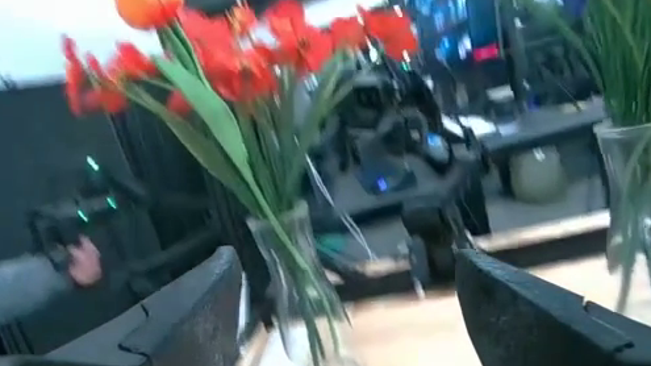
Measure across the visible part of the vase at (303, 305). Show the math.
Real span ≈ 5.0 cm
Endpoints: (275, 314), (337, 295)
Span in pixels = √((337 − 275)² + (314 − 295)²) = 65 px
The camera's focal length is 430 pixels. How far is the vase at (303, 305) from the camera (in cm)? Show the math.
Distance from the camera = focal length × real span / span in pixels = 430 × 5.0 / 65 = 33.1 cm
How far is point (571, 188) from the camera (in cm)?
316.2
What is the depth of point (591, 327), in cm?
6.5
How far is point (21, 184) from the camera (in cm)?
216.8
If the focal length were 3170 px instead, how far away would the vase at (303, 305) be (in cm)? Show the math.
Distance from the camera = focal length × real span / span in pixels = 3170 × 5.0 / 65 = 243.8 cm
